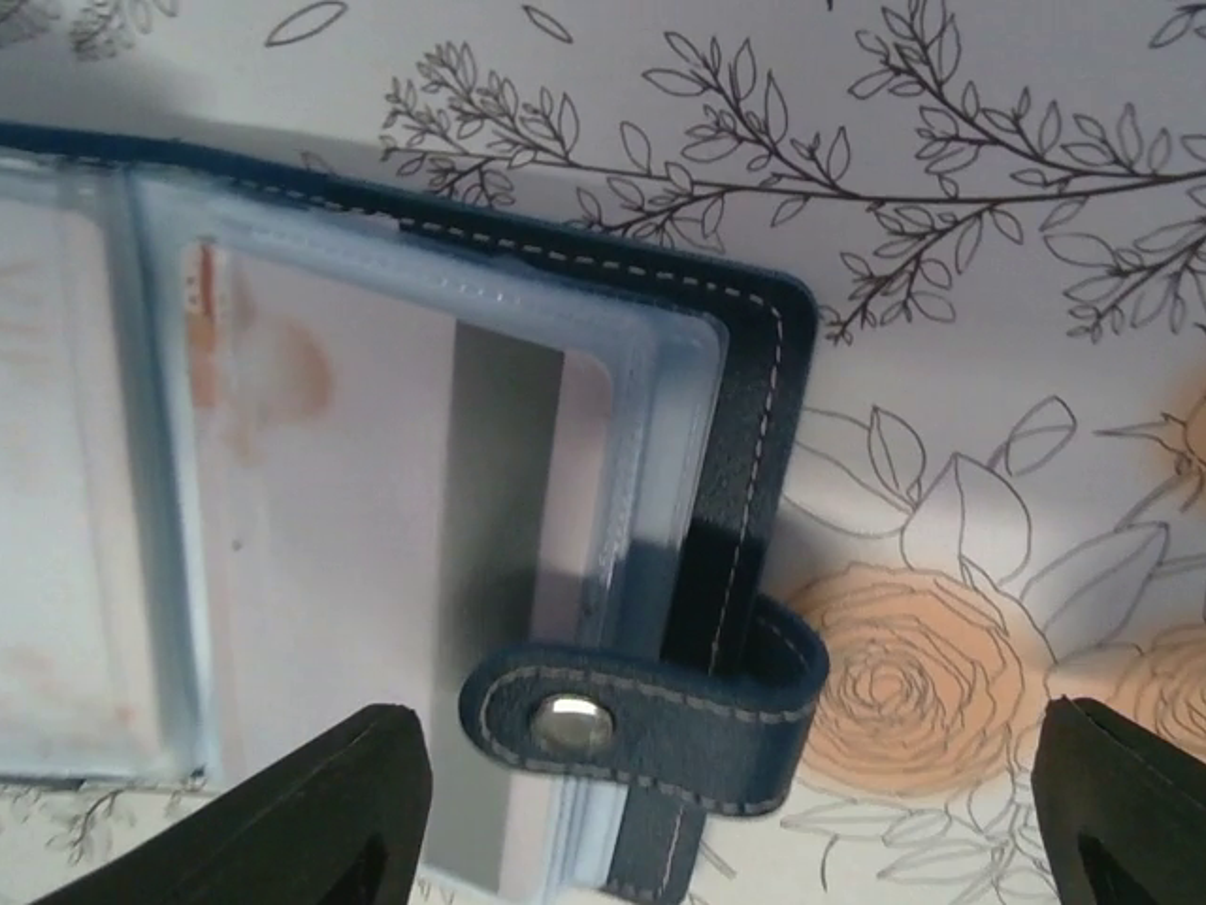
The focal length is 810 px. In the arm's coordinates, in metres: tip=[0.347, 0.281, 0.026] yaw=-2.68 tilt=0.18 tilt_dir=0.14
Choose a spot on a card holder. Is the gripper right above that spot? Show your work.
Card holder: pixel (357, 428)
Where the gripper would land: (739, 747)
Error right in the picture ≈ -0.045 m
Error up in the picture ≈ 0.037 m
Picture right, in the arm's axes = (cos(yaw), sin(yaw)) = (cos(-2.68), sin(-2.68)) = (-0.895, -0.445)
Picture up, in the arm's axes = (-sin(yaw), cos(yaw)) = (0.445, -0.895)
Move = error right × picture right + error up × picture up = -0.045 × (-0.895, -0.445) + 0.037 × (0.445, -0.895) = (0.057, -0.013) m
Goal = tip + move = (0.347, 0.281) + (0.057, -0.013) = (0.404, 0.268) m
Length of the move = √(0.057² + (-0.013)²) = 0.058 m
Lined up (within 0.02 m)? 0.058 ≥ 0.02, so no
